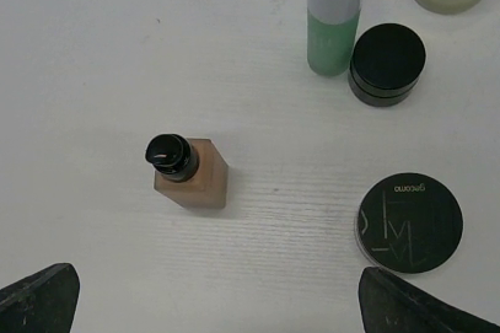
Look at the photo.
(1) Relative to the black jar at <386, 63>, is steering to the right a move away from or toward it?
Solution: toward
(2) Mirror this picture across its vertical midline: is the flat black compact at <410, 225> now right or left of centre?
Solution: left
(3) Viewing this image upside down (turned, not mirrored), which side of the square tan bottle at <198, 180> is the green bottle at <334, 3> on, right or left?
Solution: left
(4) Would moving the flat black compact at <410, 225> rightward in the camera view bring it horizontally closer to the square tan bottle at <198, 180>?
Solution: no
